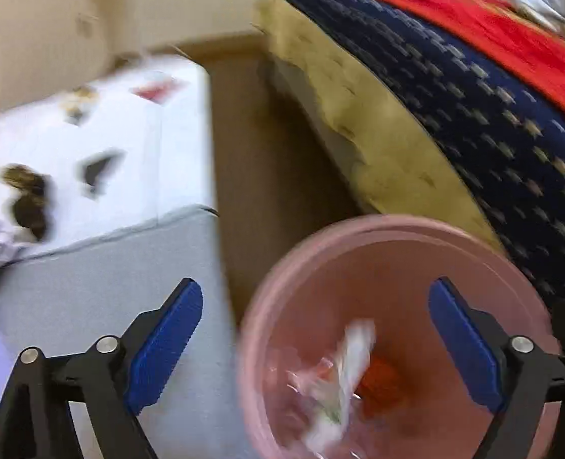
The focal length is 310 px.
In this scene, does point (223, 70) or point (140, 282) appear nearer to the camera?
point (140, 282)

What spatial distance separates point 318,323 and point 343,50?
394 mm

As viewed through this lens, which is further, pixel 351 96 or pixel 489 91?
pixel 351 96

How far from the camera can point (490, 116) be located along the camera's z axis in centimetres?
20.6

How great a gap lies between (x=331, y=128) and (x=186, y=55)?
3.630 ft

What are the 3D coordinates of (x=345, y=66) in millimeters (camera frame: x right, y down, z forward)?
(93, -248, 422)

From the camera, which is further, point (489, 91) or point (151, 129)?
point (151, 129)

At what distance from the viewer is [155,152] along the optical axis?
0.30 metres

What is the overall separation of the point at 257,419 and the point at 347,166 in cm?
43.8

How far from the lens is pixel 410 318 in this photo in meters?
0.32

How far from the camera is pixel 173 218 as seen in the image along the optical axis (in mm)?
242

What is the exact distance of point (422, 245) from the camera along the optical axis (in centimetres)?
25.6

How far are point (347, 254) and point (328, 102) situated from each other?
1.175 feet

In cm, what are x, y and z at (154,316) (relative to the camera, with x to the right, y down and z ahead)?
(-4.1, 2.8, 9.0)

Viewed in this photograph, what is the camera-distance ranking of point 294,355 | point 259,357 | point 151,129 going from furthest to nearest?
point 151,129 → point 294,355 → point 259,357

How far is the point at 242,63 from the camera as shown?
4.057 feet

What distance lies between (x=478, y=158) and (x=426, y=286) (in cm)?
13.1

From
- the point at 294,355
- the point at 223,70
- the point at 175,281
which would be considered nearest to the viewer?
the point at 175,281

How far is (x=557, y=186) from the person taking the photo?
0.16m

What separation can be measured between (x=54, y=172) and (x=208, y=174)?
0.681 feet

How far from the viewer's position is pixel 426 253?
25.9cm

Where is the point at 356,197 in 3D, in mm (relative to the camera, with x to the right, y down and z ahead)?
(122, -52, 501)

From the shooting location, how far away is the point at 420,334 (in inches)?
12.69
